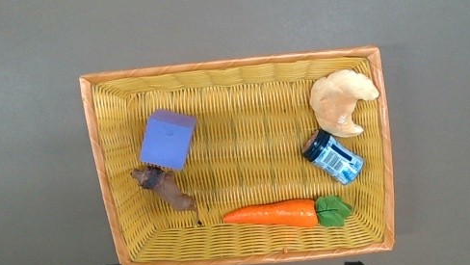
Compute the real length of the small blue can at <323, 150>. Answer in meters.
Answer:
0.081 m.
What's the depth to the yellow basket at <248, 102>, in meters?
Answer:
The yellow basket at <248, 102> sits about 0.548 m away.
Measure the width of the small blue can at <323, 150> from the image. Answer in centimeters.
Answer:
It's about 4.0 cm across.
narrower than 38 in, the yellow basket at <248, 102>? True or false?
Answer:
True
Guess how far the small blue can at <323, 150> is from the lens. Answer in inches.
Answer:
20.3 in from the camera.
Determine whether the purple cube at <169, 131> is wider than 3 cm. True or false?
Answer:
True
